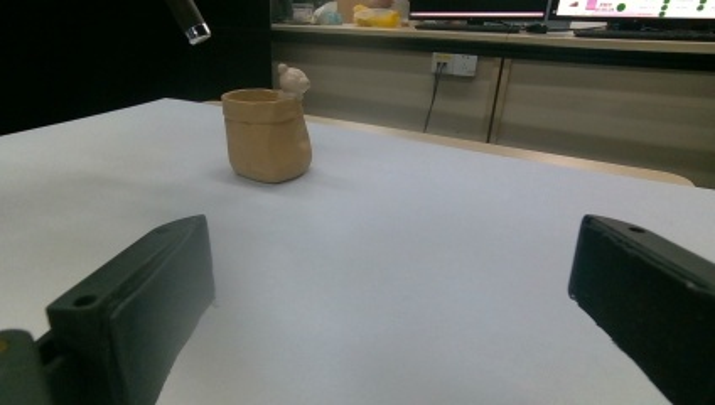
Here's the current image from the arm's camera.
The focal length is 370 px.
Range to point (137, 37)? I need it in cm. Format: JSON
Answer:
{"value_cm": 104.6}
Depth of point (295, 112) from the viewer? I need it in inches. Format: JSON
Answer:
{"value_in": 13.6}
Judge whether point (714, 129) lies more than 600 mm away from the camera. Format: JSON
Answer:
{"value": true}
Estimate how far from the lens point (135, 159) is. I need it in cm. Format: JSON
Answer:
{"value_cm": 41.0}
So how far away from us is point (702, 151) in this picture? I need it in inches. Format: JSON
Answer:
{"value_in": 47.7}
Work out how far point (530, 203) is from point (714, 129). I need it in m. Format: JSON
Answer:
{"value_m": 1.324}
